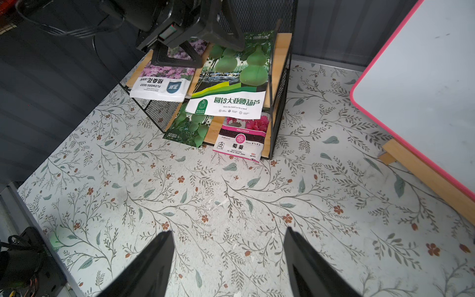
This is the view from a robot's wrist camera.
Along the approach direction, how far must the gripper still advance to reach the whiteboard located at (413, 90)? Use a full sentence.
In the pointing direction, the distance still to close between the jaws and the whiteboard is 0.207 m.

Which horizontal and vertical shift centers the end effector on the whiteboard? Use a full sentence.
Centering the claw on the whiteboard means moving it 0.284 m right and 0.044 m up.

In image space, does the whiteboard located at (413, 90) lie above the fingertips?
Yes.

